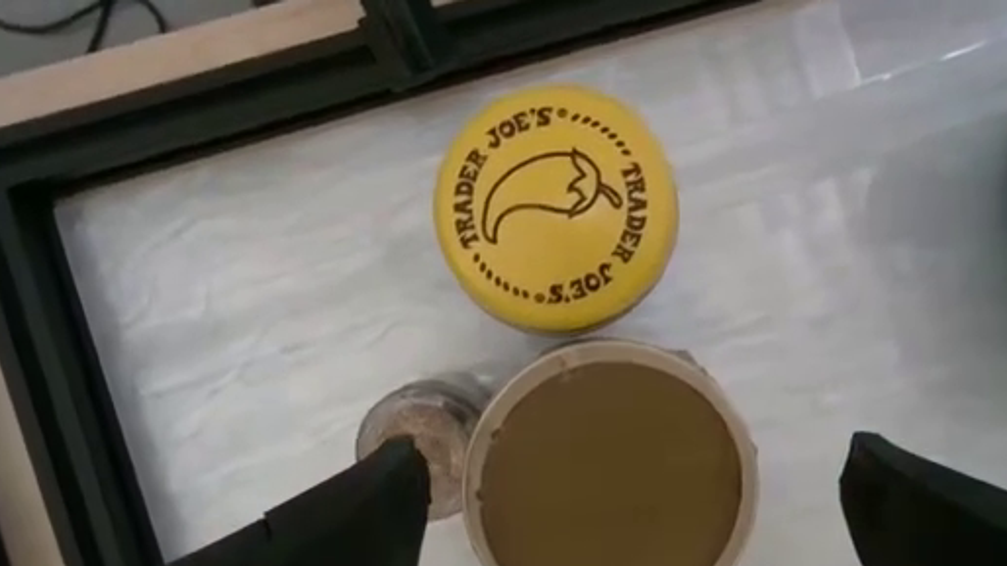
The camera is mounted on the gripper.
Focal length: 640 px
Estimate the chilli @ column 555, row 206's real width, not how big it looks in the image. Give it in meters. 0.05 meters
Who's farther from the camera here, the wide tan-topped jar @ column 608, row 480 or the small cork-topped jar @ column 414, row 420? The small cork-topped jar
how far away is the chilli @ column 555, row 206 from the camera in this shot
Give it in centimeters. 12 centimeters
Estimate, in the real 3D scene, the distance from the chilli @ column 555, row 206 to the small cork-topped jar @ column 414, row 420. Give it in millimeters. 83 millimeters
